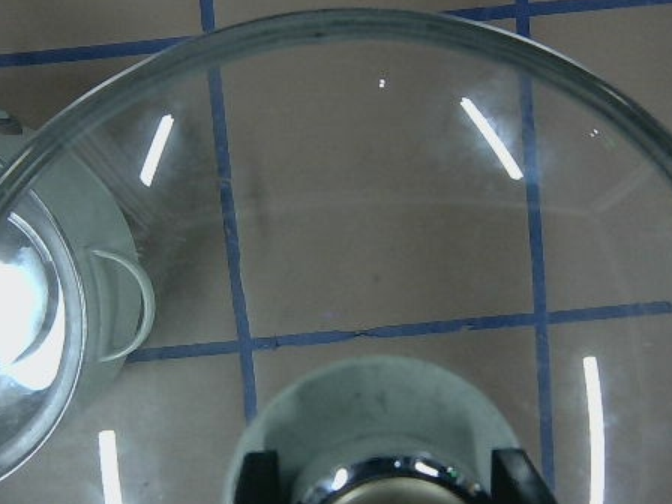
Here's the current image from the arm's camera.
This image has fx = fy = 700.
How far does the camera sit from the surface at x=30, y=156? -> 17.9 centimeters
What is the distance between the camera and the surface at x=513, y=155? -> 53.6 centimeters
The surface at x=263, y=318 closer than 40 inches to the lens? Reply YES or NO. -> YES
